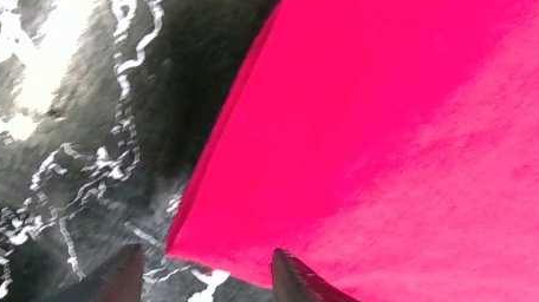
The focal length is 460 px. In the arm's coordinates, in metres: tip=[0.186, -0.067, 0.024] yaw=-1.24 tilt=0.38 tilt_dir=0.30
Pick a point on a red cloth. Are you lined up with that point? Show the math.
Red cloth: at (398, 142)
Where the gripper would land: (207, 235)
Gap right in the picture ≈ 0.061 m
Gap up in the picture ≈ 0.036 m
Picture right, in the arm's axes = (cos(yaw), sin(yaw)) = (cos(-1.24), sin(-1.24)) = (0.325, -0.946)
Picture up, in the arm's axes = (-sin(yaw), cos(yaw)) = (0.946, 0.325)
Move = gap right × picture right + gap up × picture up = 0.061 × (0.325, -0.946) + 0.036 × (0.946, 0.325) = (0.054, -0.046) m
Goal = tip + move = (0.186, -0.067) + (0.054, -0.046) = (0.240, -0.113) m
Length of the move = √(0.054² + (-0.046)²) = 0.071 m
Lined up (within 0.02 m)? 0.071 ≥ 0.02, so no
